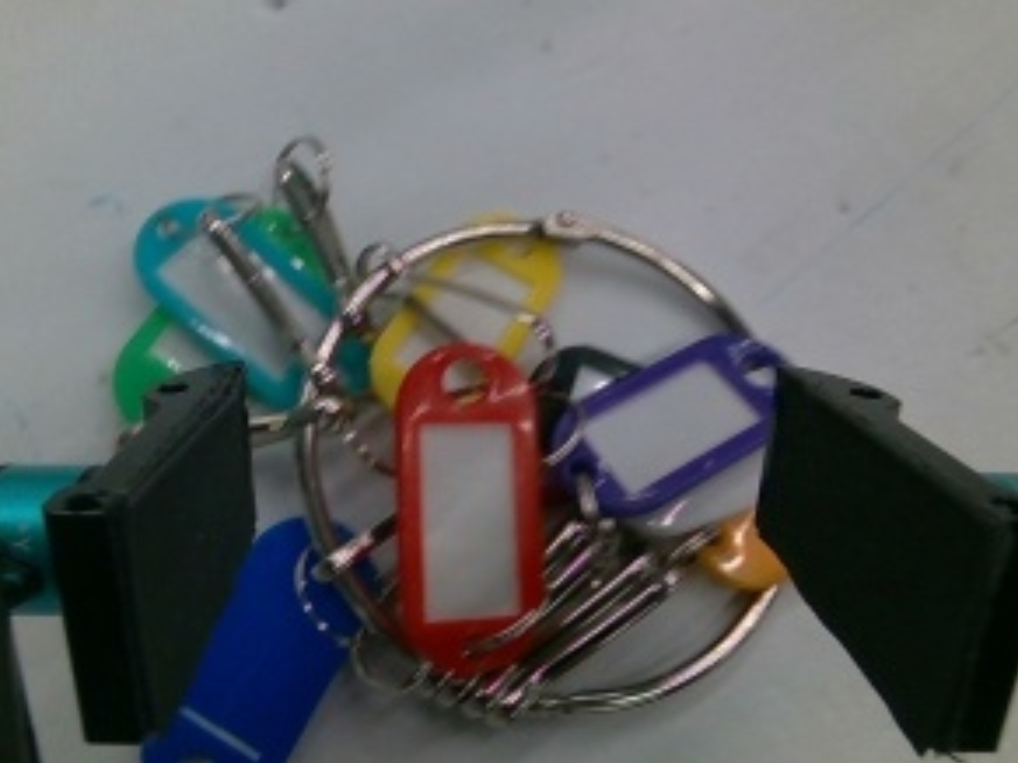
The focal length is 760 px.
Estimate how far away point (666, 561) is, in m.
0.121
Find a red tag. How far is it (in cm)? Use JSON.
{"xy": [474, 551], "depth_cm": 11.3}
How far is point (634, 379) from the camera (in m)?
0.129
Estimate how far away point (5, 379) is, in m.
0.133
